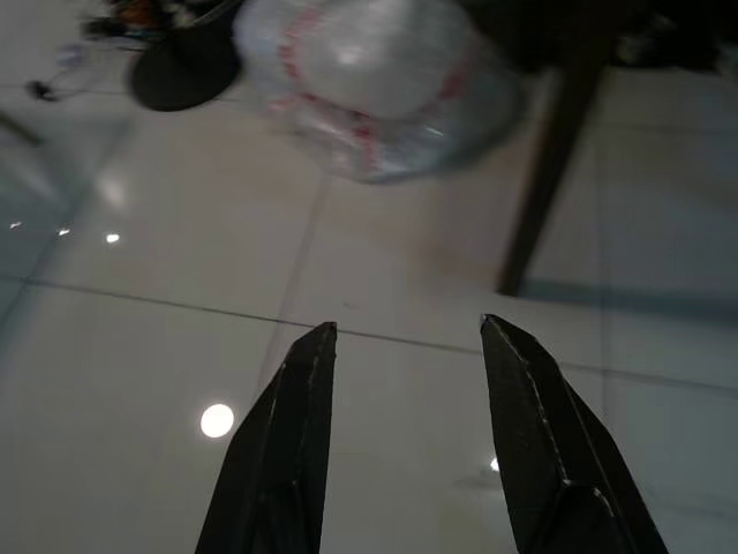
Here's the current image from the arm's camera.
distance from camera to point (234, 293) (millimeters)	877
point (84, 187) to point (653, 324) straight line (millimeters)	1182
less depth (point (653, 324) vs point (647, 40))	point (653, 324)
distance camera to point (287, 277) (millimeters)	880
